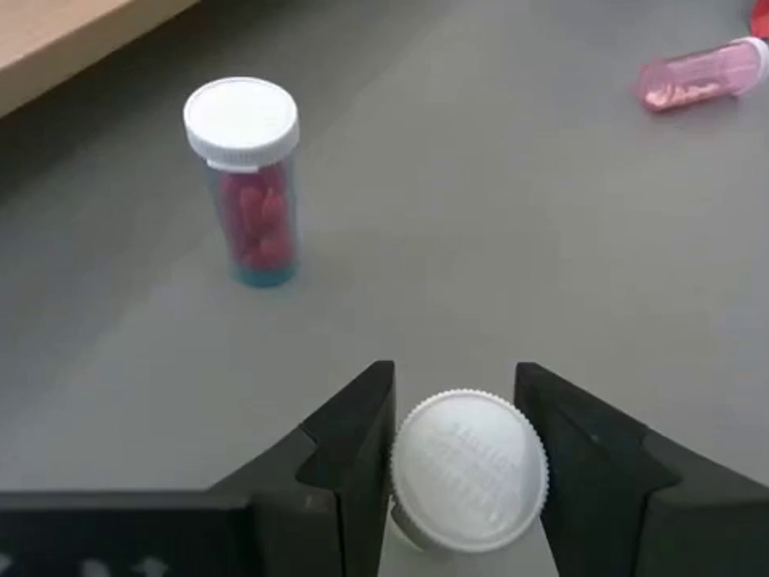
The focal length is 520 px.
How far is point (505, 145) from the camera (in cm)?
22.2
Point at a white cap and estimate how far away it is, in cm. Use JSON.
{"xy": [242, 121], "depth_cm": 12.1}
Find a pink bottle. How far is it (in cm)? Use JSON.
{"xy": [702, 76], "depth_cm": 24.9}
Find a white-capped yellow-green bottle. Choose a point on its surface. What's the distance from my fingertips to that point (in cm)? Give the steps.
Where the fingertips would meet: at (457, 383), depth ≈ 11.0 cm
White-capped yellow-green bottle: at (465, 472), depth ≈ 8.3 cm
Ahead = object depth − fingertip depth = 8.3 − 11.0 = -2.7 cm
Right of the fingertips ≈ -0.1 cm
Down from the fingertips ≈ 0.9 cm
Straight-line distance = √(ahead² + right² + down²) = √((-2.7)² + (-0.1)² + 0.9²) = 2.8 cm
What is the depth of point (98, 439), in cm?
13.7
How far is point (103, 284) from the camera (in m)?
0.16
